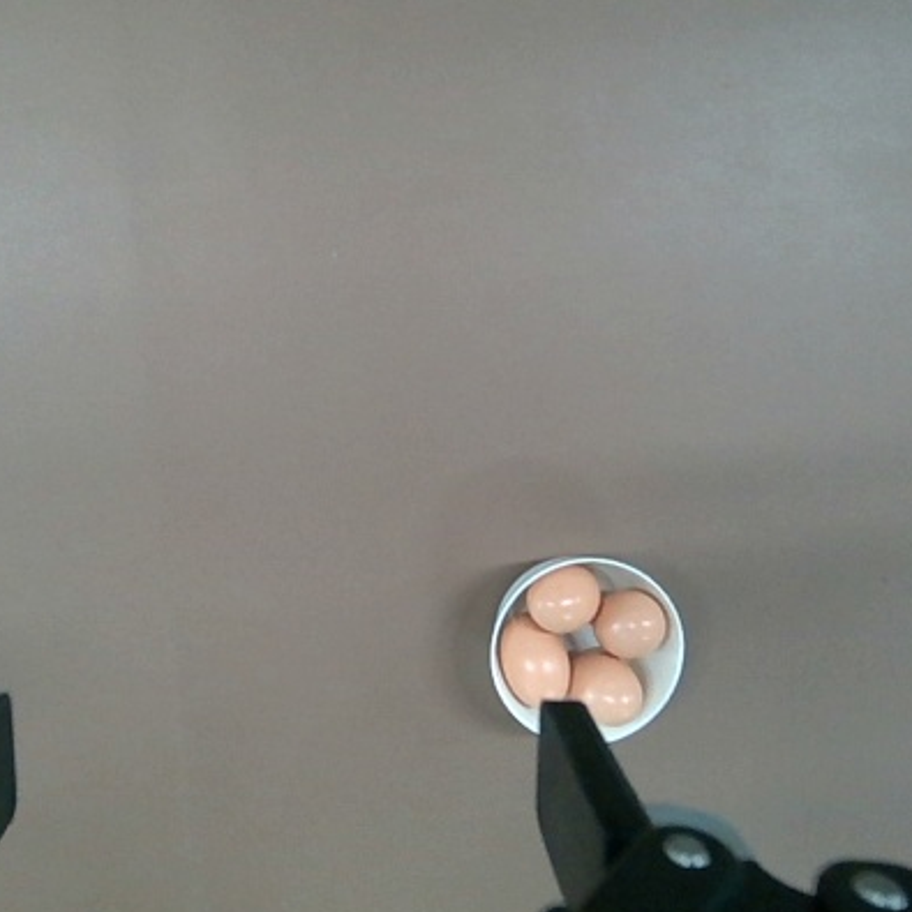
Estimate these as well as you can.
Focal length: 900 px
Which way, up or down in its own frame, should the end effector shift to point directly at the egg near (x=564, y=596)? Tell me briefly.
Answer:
Go down.
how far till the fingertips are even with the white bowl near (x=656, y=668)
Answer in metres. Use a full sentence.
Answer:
In the pointing direction, the distance still to close between the jaws and the white bowl near (x=656, y=668) is 0.36 meters.
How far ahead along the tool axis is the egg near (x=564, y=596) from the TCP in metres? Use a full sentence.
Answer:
The forward distance from the fingertips along the gripper's axis to the egg near (x=564, y=596) is 0.36 meters.
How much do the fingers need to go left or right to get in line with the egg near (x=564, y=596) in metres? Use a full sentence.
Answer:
The lateral offset of the egg near (x=564, y=596) from the gripper fingertips is 0.15 meters right.
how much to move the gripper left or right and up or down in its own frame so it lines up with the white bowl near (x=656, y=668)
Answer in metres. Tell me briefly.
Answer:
The gripper should go 0.21 meters right and 0.15 meters down.
